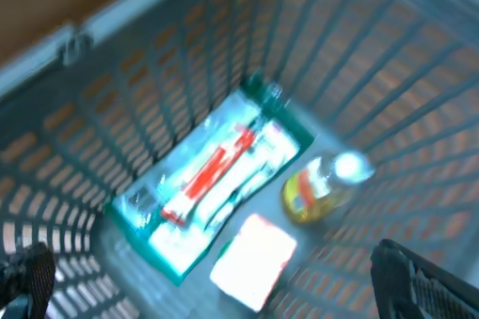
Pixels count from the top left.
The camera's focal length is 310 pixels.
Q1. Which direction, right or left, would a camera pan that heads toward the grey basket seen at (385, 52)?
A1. right

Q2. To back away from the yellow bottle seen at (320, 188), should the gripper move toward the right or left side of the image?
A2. left

